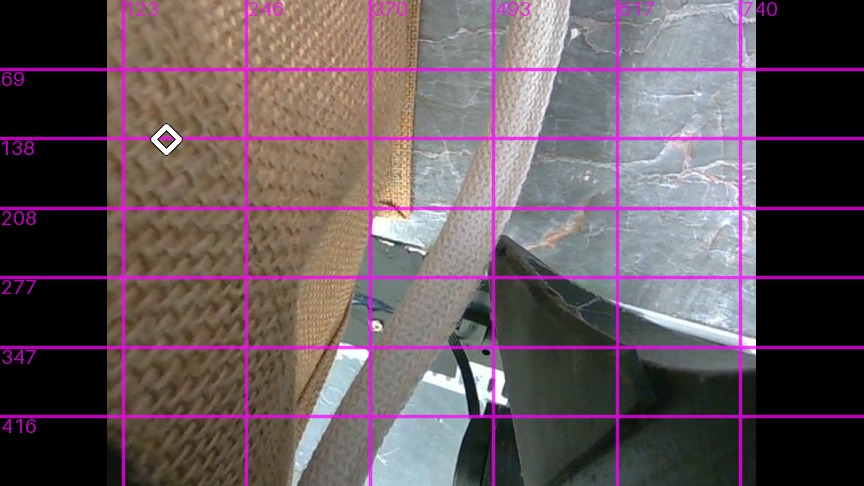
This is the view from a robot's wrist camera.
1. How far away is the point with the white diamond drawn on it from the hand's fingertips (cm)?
About 9.3 cm
